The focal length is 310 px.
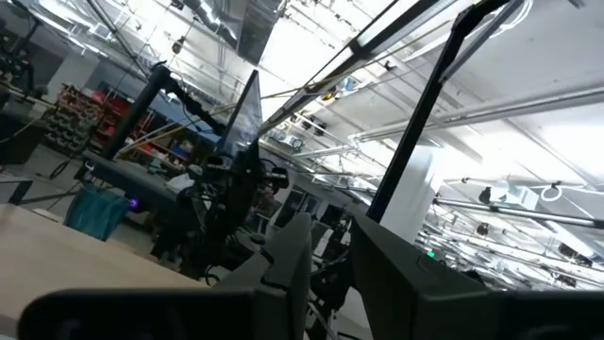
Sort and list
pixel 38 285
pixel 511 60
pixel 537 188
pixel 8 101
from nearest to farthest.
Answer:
pixel 38 285, pixel 511 60, pixel 8 101, pixel 537 188

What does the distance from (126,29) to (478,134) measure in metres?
4.523

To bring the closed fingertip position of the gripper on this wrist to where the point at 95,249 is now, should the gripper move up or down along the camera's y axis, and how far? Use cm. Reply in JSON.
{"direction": "down", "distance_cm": 6.8}

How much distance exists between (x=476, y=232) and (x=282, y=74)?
138.35 inches

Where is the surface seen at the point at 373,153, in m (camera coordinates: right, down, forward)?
(1.026, -0.290, 4.588)

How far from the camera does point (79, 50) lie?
3736 millimetres

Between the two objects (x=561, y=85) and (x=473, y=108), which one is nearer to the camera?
(x=561, y=85)

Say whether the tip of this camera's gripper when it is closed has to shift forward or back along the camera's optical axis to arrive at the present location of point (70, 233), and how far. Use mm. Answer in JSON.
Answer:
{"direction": "forward", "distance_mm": 239}

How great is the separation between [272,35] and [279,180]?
10.535 ft

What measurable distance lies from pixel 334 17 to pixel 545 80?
1.856 metres

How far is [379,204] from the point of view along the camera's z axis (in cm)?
79.0

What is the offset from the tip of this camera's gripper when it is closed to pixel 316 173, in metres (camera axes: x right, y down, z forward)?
(0.171, -0.012, 4.586)

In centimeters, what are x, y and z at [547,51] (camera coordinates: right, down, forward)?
(180.2, -89.9, 224.1)

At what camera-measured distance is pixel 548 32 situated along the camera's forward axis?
83.51 inches

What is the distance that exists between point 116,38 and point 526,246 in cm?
617.7

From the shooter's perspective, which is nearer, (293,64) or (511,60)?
(511,60)

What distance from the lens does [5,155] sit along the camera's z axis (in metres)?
2.839

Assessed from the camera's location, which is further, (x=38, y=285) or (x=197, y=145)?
(x=197, y=145)

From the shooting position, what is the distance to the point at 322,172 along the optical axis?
4.694m

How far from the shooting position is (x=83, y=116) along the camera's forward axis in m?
3.644

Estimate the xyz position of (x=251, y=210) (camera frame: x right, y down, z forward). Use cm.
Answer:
(-14.0, 9.8, 80.3)

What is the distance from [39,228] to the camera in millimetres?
327

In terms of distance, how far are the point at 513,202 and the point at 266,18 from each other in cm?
361.6

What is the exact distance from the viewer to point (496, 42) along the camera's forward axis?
241.1cm

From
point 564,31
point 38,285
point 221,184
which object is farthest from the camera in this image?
point 564,31

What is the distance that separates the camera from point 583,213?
340.7 cm

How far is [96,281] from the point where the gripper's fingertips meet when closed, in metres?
0.281
